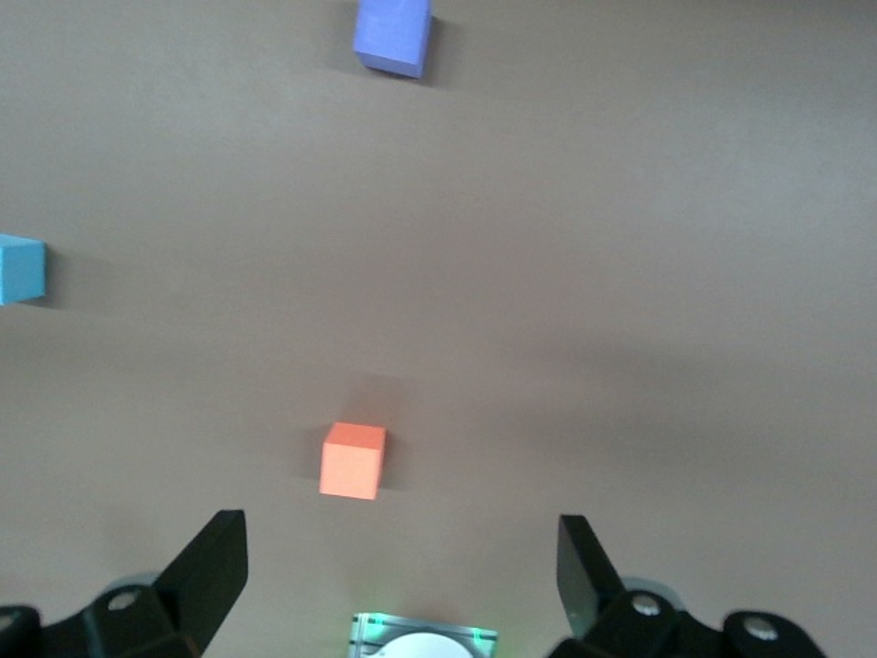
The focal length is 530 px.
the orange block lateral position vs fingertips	left by 0.085m
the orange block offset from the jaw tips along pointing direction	0.413m
